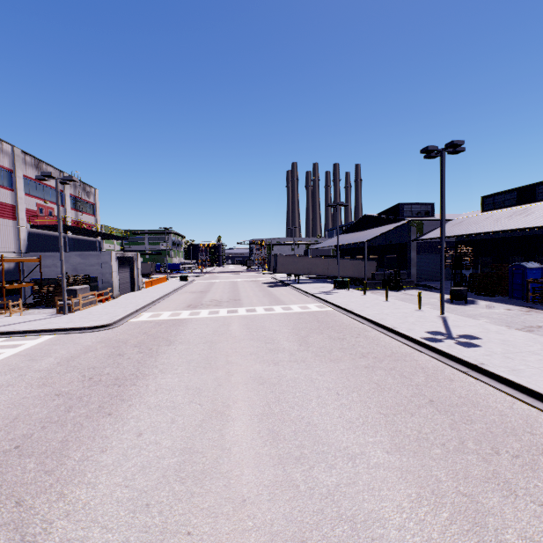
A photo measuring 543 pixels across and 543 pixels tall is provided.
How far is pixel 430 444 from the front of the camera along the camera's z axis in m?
5.84

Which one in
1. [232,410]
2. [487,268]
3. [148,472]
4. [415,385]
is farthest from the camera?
[487,268]

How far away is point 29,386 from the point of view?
9.27 meters

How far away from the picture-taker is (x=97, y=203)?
42.9 meters

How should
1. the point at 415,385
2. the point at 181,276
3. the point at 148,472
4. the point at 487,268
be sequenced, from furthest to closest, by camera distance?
the point at 181,276, the point at 487,268, the point at 415,385, the point at 148,472

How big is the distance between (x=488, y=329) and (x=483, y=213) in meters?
23.8

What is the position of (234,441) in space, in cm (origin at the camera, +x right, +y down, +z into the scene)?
(-81, 373, 617)

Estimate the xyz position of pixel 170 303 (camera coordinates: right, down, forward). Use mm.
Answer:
(-9578, 3038, 26741)

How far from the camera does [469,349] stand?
10727 millimetres

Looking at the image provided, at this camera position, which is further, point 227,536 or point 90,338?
point 90,338

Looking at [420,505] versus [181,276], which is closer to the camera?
[420,505]

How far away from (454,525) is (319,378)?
17.1 feet

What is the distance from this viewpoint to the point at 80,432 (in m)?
6.67

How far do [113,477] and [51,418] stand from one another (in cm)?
346

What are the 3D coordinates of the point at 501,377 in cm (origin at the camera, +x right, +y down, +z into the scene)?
(688, 320, 837)

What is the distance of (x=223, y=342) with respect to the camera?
13.5 meters

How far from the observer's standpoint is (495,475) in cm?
498

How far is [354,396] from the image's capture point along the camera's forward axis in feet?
26.1

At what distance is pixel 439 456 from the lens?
551 centimetres

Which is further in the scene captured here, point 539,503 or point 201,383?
point 201,383

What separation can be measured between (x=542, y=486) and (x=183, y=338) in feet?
43.8

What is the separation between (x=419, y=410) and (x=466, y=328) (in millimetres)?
8813

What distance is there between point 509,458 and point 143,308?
23.9 meters
